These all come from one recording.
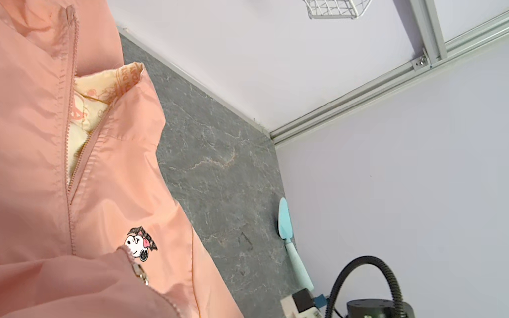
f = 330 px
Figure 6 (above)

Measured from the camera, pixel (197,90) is 26.9 inches away.
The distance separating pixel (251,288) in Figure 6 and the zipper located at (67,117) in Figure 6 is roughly 16.7 inches.
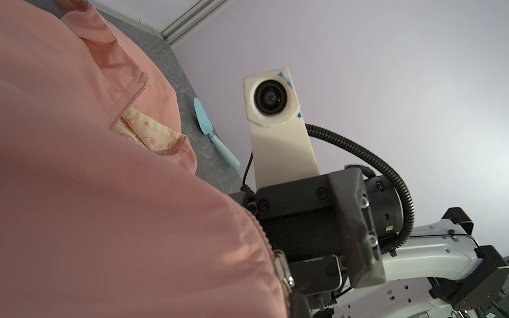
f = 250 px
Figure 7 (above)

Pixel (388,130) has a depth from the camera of 26.6 inches.
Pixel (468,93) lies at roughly 24.0 inches from the camera.
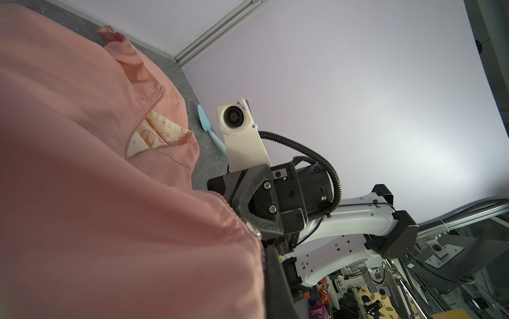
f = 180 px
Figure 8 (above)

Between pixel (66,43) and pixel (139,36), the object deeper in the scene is pixel (139,36).
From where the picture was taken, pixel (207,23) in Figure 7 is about 29.1 inches away.
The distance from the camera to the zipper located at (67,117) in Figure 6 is 11.9 inches.
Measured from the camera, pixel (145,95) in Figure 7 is 19.1 inches away.
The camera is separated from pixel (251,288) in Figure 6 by 23.4 inches.
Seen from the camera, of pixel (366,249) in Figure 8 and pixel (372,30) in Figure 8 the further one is pixel (372,30) in Figure 8.
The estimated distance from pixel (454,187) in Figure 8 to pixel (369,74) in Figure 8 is 21.0 inches.
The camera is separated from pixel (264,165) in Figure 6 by 33.0 inches.
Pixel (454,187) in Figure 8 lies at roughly 27.3 inches from the camera.
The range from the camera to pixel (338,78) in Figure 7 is 26.9 inches.
